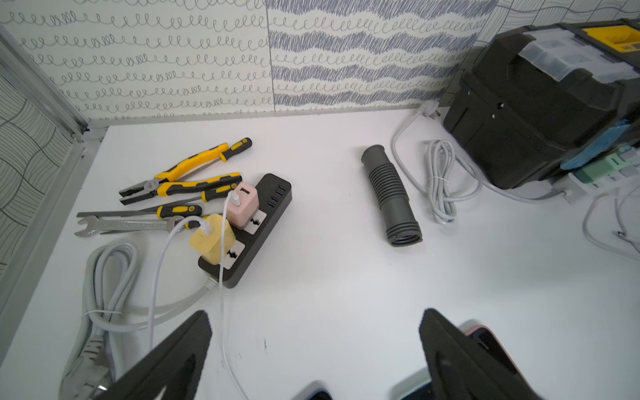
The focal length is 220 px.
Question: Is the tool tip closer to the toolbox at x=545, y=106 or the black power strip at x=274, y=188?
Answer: the black power strip

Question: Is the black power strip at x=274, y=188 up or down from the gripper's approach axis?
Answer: down

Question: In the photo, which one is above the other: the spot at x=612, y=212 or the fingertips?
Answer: the spot at x=612, y=212

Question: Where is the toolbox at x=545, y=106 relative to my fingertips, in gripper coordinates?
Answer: 32.4 cm to the right, 5.0 cm up, 27.2 cm forward

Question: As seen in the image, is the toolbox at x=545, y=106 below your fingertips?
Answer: no

